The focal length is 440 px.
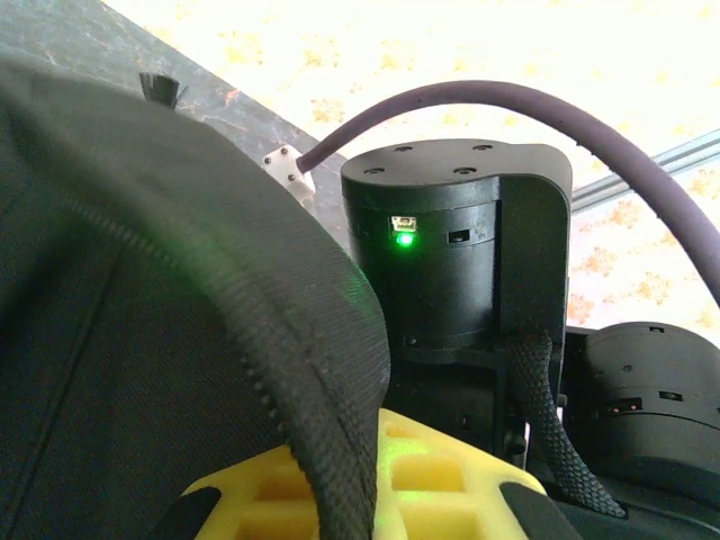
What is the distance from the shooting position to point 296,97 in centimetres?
58.9

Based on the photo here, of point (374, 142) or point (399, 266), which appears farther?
point (374, 142)

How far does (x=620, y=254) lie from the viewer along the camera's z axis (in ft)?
2.548

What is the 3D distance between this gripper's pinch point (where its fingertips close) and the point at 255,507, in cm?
3.8

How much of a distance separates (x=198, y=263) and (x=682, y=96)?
0.797m

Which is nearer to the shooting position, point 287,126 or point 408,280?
point 408,280

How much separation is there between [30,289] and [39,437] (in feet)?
0.177

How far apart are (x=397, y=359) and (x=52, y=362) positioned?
121mm

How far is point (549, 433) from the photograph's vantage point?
0.122 m

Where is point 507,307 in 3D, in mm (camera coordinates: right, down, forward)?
(44, 10, 127)

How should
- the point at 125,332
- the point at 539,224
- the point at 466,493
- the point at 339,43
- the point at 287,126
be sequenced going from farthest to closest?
the point at 287,126 > the point at 339,43 > the point at 125,332 > the point at 539,224 > the point at 466,493

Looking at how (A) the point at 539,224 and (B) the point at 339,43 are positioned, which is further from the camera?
(B) the point at 339,43

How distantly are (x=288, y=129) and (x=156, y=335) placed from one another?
1.583ft

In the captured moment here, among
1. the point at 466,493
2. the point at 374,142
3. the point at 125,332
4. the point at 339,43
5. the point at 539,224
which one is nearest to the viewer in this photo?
the point at 466,493

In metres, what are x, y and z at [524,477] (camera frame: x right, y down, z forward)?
(0.025, 0.030, 0.064)

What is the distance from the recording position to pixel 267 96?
1.901 ft

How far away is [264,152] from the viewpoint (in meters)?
0.542

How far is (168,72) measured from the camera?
1.540 feet

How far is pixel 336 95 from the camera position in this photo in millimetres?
591

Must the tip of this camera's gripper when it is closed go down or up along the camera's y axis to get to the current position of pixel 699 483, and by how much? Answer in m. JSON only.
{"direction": "down", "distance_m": 0.019}

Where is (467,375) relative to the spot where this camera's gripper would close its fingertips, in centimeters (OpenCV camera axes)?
(3.4, -0.2, 4.3)

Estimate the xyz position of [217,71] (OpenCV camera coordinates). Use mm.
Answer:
(-166, -242, 534)

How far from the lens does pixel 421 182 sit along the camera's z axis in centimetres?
11.4

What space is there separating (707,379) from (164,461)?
0.581ft

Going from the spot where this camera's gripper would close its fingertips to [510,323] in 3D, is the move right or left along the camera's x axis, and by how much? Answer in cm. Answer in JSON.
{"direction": "right", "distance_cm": 4.4}

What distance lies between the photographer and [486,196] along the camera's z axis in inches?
4.45

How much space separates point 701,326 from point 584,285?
0.184 meters
